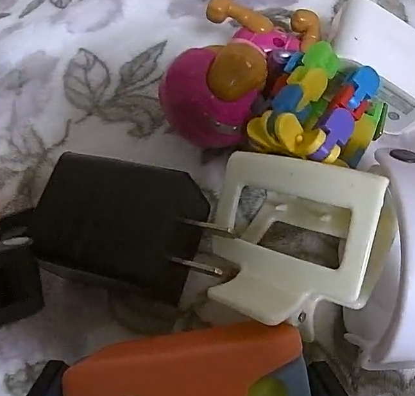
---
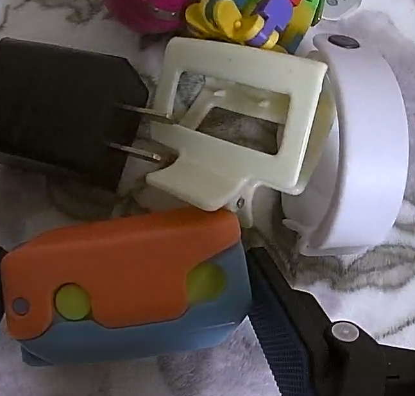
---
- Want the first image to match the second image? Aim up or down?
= down
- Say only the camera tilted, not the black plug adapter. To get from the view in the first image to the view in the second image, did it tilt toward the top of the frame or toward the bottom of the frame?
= toward the bottom of the frame
